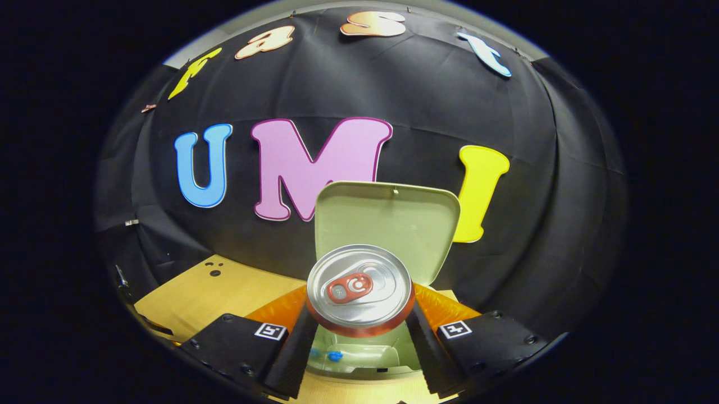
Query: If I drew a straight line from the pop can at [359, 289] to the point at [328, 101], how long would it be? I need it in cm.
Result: 42.4 cm
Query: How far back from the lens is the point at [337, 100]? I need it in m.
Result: 0.343 m
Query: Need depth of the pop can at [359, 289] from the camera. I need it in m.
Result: 0.081 m
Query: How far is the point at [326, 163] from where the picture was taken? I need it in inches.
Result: 15.7 in
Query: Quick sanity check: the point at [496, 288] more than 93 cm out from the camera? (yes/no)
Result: no
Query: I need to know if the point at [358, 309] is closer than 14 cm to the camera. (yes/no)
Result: yes
